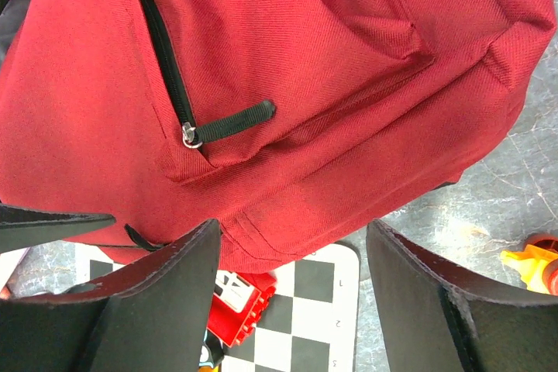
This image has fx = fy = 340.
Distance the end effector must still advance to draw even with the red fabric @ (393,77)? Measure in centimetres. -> around 6.8 cm
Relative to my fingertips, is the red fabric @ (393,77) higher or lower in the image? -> higher
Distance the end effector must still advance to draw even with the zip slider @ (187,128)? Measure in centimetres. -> around 6.8 cm
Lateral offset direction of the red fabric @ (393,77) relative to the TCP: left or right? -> right
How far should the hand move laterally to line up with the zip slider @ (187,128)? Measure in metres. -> left 0.062 m
